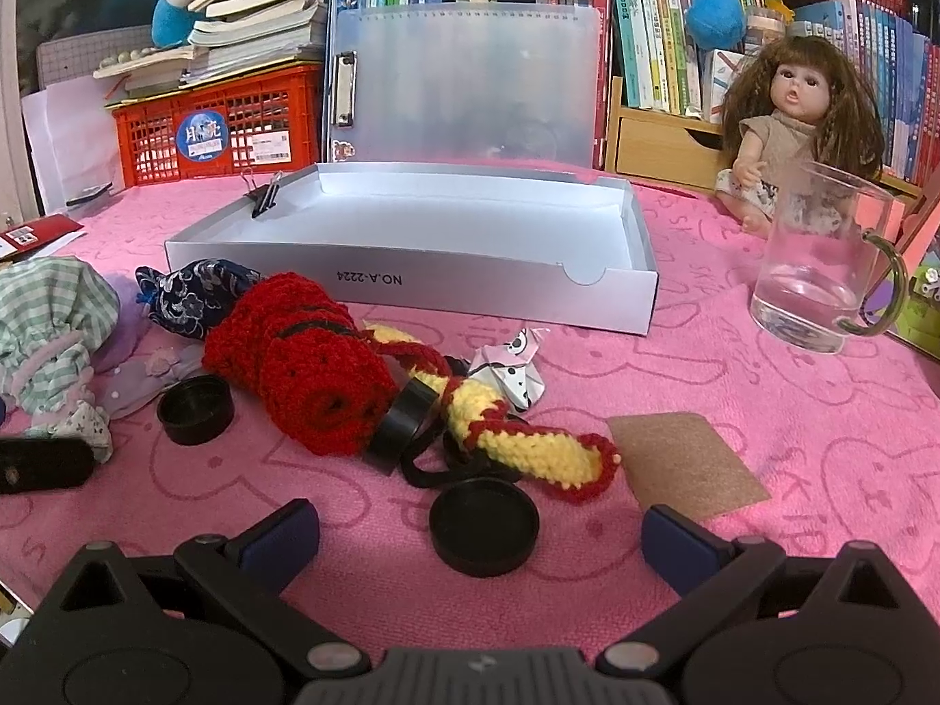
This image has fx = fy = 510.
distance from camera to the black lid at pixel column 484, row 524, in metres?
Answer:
0.153 metres.
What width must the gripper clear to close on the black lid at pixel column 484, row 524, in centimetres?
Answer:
3.3 centimetres.
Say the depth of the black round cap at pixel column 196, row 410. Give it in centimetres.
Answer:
19.0 centimetres.
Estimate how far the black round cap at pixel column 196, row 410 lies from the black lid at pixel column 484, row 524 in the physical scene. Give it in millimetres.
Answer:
131 millimetres.
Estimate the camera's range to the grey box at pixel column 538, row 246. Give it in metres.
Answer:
0.348 metres.
